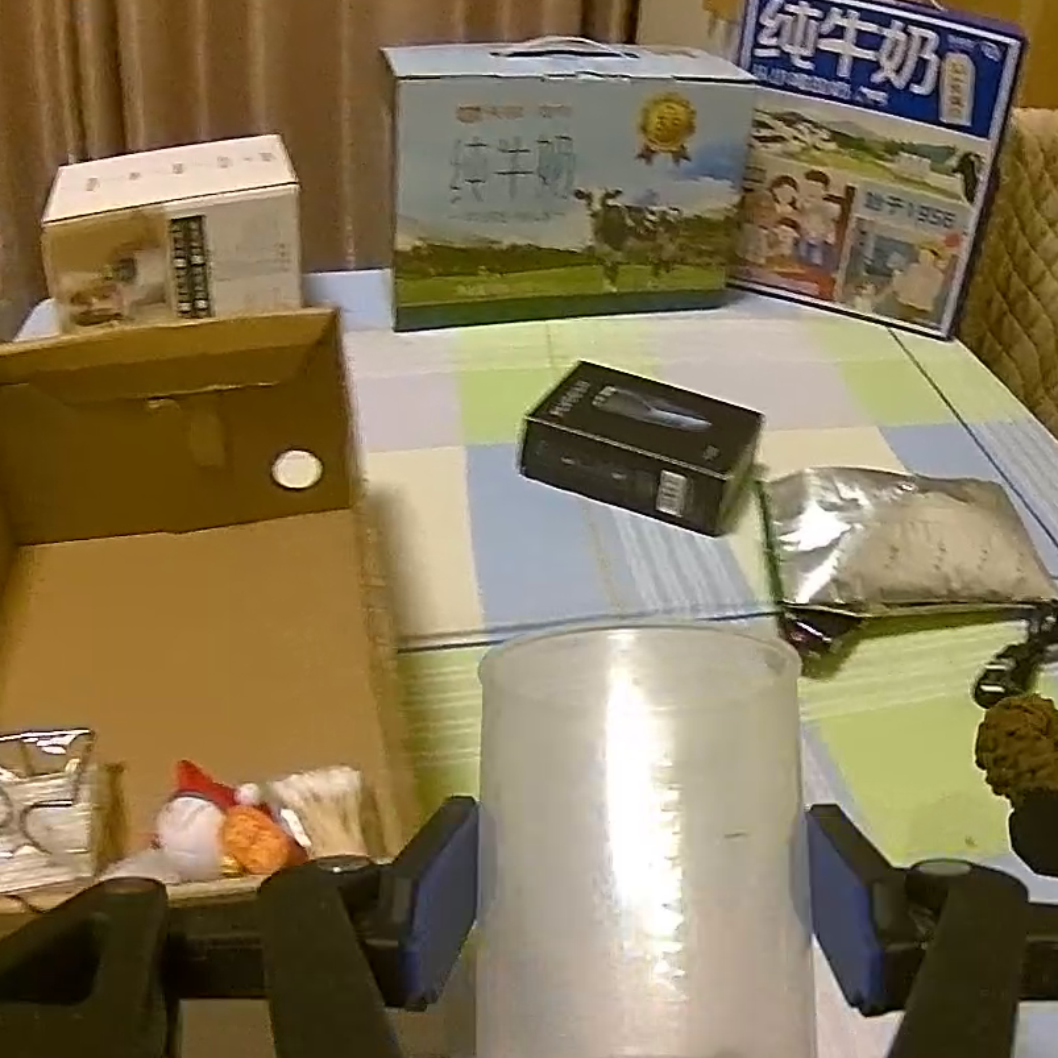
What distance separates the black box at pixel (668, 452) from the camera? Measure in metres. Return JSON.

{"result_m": 0.560}

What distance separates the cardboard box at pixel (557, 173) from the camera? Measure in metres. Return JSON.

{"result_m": 0.684}

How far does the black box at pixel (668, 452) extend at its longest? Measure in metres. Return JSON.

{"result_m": 0.133}

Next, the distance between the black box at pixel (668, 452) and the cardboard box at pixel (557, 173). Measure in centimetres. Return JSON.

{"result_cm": 27.2}

